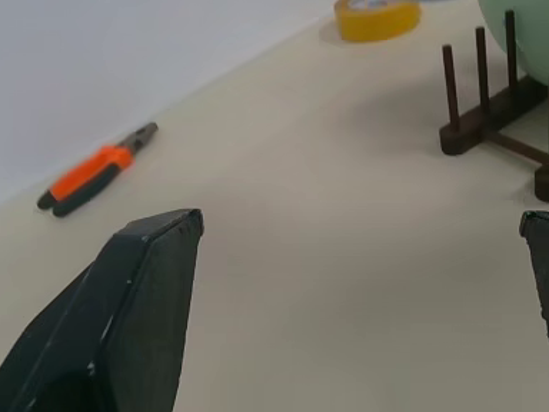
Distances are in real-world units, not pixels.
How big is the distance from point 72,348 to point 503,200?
1.223ft

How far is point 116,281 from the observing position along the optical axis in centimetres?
7.3

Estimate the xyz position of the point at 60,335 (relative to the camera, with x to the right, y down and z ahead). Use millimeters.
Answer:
(-24, 15, 66)

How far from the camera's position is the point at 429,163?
445 millimetres

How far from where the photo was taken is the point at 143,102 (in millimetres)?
668

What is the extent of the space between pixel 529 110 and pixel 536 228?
1.329 feet

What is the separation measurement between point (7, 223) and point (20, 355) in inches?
21.96

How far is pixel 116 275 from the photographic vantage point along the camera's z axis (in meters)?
0.073

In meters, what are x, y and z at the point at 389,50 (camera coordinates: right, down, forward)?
(0.132, -0.178, 0.632)

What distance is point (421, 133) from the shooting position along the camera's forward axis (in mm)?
479

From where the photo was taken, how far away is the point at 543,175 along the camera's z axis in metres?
0.369

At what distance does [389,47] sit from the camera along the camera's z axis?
0.639 meters

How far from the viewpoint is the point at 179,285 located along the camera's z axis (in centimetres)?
9.2

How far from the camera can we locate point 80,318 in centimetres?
6.8

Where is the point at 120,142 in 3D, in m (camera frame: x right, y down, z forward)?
(-0.163, -0.068, 0.613)

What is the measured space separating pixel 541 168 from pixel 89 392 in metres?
0.369
